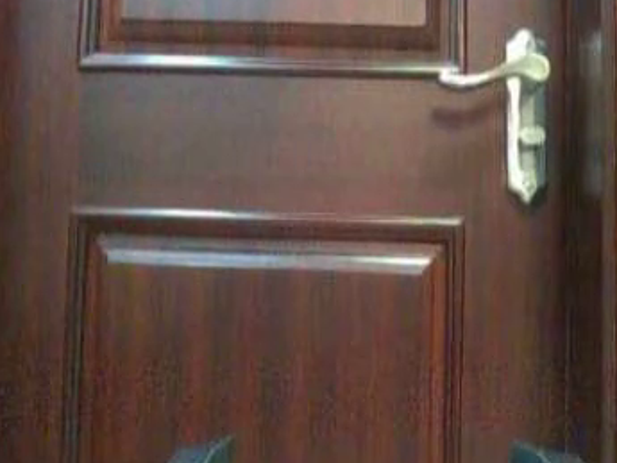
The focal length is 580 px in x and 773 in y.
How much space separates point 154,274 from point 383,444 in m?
0.299

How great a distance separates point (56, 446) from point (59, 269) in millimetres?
151

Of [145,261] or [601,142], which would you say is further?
[145,261]

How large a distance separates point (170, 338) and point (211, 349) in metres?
0.048

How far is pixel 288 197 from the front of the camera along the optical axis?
67.7cm

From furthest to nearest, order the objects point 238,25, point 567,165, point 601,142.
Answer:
point 238,25 > point 567,165 > point 601,142

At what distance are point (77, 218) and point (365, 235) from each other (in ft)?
1.095

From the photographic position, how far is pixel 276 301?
0.669 m

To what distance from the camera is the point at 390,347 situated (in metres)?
0.653

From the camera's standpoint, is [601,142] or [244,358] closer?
[601,142]

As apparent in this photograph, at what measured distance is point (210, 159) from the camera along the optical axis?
688 millimetres

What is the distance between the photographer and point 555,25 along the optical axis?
66.7 cm

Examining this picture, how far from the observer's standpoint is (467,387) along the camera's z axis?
0.641 metres

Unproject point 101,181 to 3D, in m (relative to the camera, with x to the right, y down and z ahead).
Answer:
(-0.239, -0.043, 0.696)

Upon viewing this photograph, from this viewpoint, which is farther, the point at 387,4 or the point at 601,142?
the point at 387,4

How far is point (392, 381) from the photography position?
0.650 m

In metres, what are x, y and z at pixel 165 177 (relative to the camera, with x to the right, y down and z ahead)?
(-0.164, -0.046, 0.691)

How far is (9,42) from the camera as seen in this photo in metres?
0.716

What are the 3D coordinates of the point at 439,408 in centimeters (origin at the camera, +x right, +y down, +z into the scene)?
(14.8, 14.9, 64.3)

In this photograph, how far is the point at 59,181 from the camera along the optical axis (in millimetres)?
699

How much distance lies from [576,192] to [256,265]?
0.359 meters

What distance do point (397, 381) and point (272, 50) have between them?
32.2cm

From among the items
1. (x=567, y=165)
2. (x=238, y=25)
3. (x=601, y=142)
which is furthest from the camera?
(x=238, y=25)
